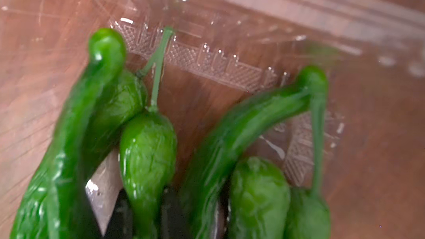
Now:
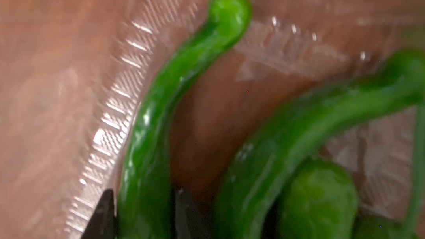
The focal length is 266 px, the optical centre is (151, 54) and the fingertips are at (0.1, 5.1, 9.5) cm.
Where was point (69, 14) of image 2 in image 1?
[48, 48]
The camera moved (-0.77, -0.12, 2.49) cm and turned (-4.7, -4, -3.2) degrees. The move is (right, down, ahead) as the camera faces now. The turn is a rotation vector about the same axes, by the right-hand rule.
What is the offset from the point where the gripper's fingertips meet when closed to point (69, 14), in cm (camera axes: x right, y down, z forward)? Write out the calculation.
Match in image 1: (48, 48)
Lens distortion: small
With the camera's turn undone = (48, 48) rotated by (4.7, 4, 3.2) degrees = (69, 21)
Shift in y = 21 - 14 = 7 px, too small to triangulate
Depth ≈ 9.2 cm
Right of the camera = (x - centre x) × depth / focal length = (69 - 151) × 9.2 / 266 = -2.8 cm
Down from the camera = (y - centre y) × depth / focal length = (14 - 54) × 9.2 / 266 = -1.4 cm
Offset = (right, down, depth) - fingertips = (-2.8, -1.4, 9.2) - (0.1, 5.1, 9.5) = (-2.9, -6.5, -0.3) cm
Would the fingertips close on that exact spot? no
